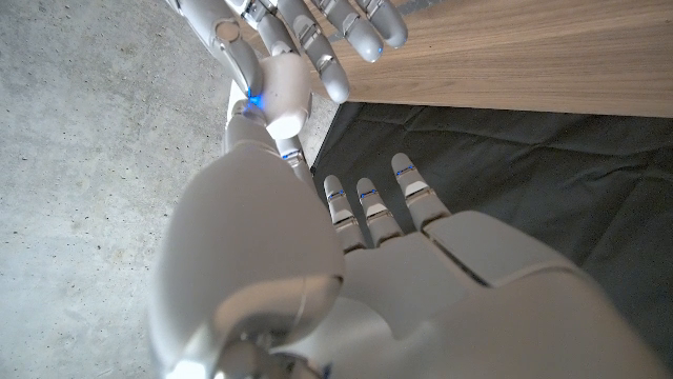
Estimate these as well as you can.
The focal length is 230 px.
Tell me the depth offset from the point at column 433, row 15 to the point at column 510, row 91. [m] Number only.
0.068

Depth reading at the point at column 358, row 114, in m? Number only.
0.757

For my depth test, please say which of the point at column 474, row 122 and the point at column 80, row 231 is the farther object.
point at column 80, row 231

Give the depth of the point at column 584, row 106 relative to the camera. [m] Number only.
0.333

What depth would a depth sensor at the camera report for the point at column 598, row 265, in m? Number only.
0.315

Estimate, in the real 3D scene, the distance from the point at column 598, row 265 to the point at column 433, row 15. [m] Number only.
0.378

